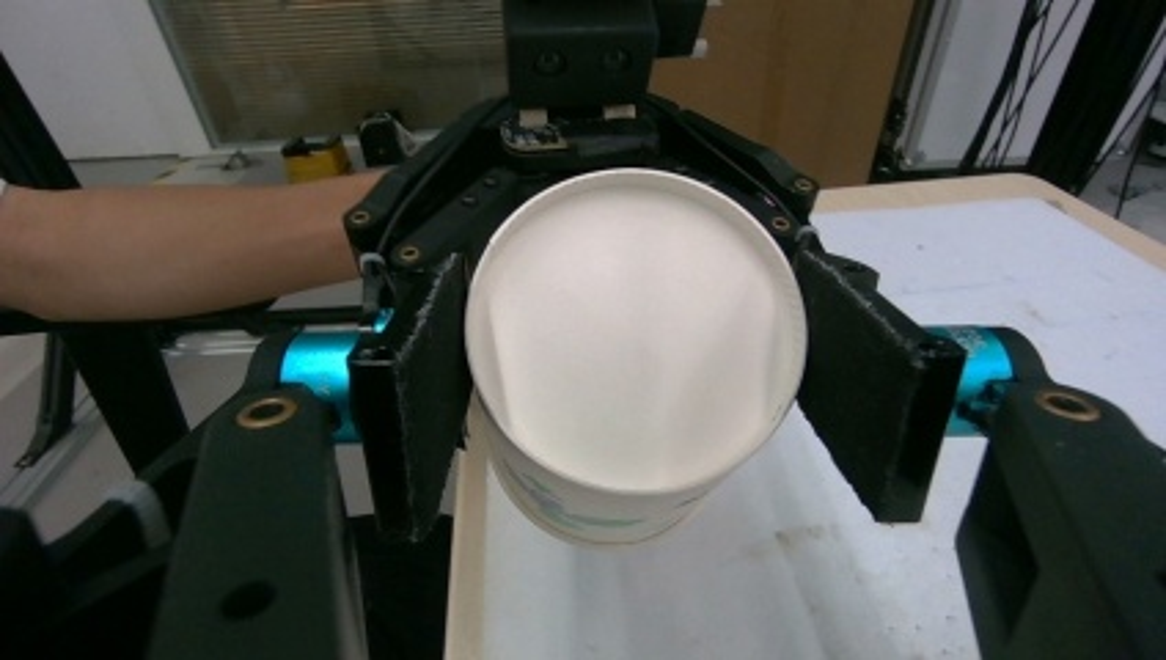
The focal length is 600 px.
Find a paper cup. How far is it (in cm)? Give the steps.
Position in the image: (636, 314)
Endpoints: (506, 224), (733, 468)
Size in the image = √((733 − 506)² + (468 − 224)²) = 333 px
True size ≈ 5.3 cm
Distance from the camera = focal length × true size / size in the image = 600 × 5.3 / 333 = 9.5 cm
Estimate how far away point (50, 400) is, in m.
1.326
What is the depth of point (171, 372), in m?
1.459
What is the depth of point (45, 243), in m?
0.321
